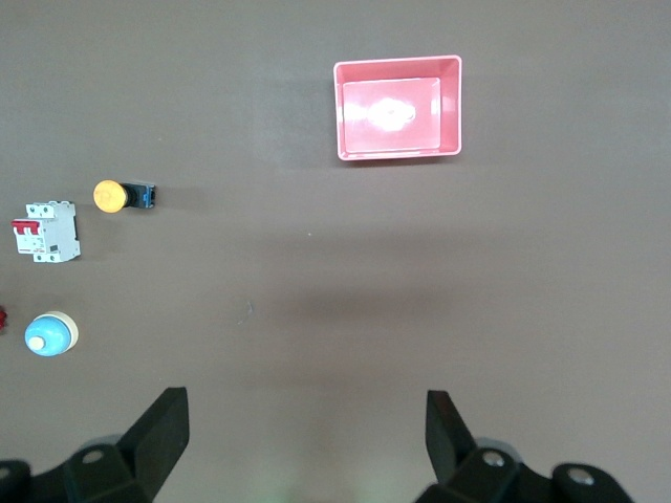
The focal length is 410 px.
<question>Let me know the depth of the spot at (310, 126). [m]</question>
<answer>0.538</answer>
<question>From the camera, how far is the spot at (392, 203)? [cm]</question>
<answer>55.7</answer>
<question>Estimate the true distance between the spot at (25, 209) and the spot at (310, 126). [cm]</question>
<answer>42.0</answer>
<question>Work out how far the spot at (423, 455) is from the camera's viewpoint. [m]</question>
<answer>0.639</answer>
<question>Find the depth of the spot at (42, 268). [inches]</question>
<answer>23.0</answer>
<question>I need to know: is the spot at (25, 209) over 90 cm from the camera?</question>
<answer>No</answer>
